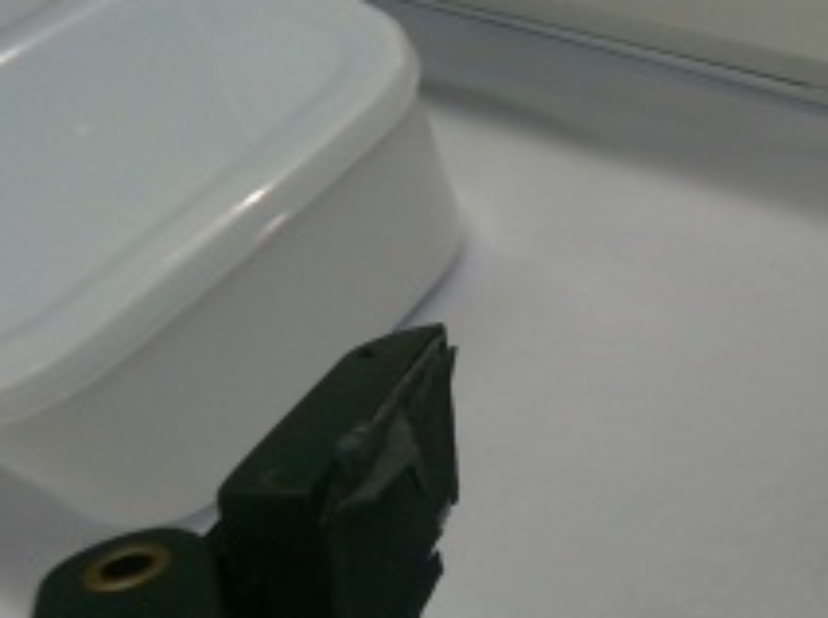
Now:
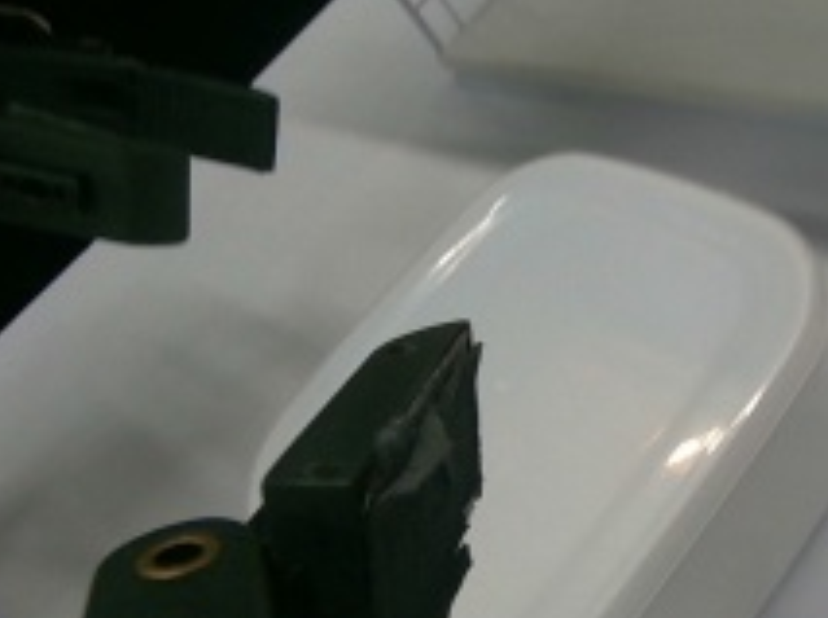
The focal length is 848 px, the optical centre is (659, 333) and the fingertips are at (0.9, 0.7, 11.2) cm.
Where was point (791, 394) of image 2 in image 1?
[369, 141]
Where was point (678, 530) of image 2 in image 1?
[226, 239]
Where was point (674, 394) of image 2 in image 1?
[246, 136]
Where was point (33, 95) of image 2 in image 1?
out of view
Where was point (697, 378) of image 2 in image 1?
[273, 125]
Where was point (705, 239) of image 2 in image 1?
[312, 21]
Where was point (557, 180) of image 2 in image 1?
out of view
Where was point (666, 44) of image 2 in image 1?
out of view
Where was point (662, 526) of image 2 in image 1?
[207, 234]
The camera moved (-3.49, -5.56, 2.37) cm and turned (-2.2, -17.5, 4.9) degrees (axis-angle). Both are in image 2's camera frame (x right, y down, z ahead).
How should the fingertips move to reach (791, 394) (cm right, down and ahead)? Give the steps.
In image 1: (369, 141)
Lens distortion: small
Corrected for the turn = (369, 141) rotated by (2.2, 17.5, -4.9) degrees = (621, 132)
Disparity in y = 132 - 394 = -262 px
Pixels from centre = 132 - 333 = -201 px
Depth = (focal length * move down - pixels from centre * move ahead) / disparity = (848 * (-5.56) - (-201) * 2.37) / (-262) = (-4714.88 - (-476.37)) / (-262) = -4238.51 / (-262) = 16.2 cm
Right of the camera = (x - centre x) * depth / focal length = (791 - 659) * 16.2 / 848 = 2.5 cm
Down from the camera = (y - centre y) * depth / focal length = (394 - 333) * 16.2 / 848 = 1.2 cm
From the fingertips = (right, down, depth) - fingertips = (2.5, 1.2, 16.2) - (0.9, 0.7, 11.2) = (1.6, 0.5, 5.0) cm
Is that point where the fingertips would close? no
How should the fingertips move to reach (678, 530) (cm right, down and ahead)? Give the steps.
In image 1: (226, 239)
Lens distortion: small
Corrected for the turn = (226, 239) rotated by (2.2, 17.5, -4.9) degrees = (508, 240)
Disparity in y = 240 - 530 = -290 px
Pixels from centre = 240 - 333 = -93 px
Depth = (focal length * move down - pixels from centre * move ahead) / disparity = (848 * (-5.56) - (-93) * 2.37) / (-290) = (-4714.88 - (-220.41)) / (-290) = -4494.47 / (-290) = 15.5 cm
Right of the camera = (x - centre x) * depth / focal length = (678 - 659) * 15.5 / 848 = 0.3 cm
Down from the camera = (y - centre y) * depth / focal length = (530 - 333) * 15.5 / 848 = 3.6 cm
From the fingertips = (right, down, depth) - fingertips = (0.3, 3.6, 15.5) - (0.9, 0.7, 11.2) = (-0.6, 2.9, 4.3) cm
Is that point where the fingertips would close? no
